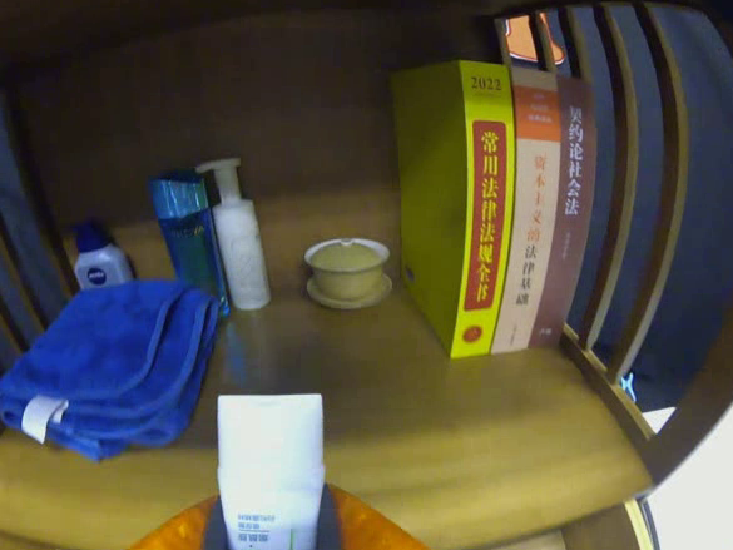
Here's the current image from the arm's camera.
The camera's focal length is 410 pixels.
<question>Less than 10 cm between the lens and the countertop at pixel (460, 431)?</question>
<answer>No.</answer>
<question>Please report the distance between the lens and the surface at (189, 204). Roughly is fine.</question>
<answer>About 35 cm.</answer>
<question>Which one is closer to the lens, the surface at (563, 85) or the surface at (353, 132), in this image?</question>
<answer>Looks like the surface at (563, 85).</answer>
<question>Ranking the surface at (420, 123) and the surface at (336, 273) by distance from the camera, which comes out farther?</question>
<answer>The surface at (336, 273) is further.</answer>
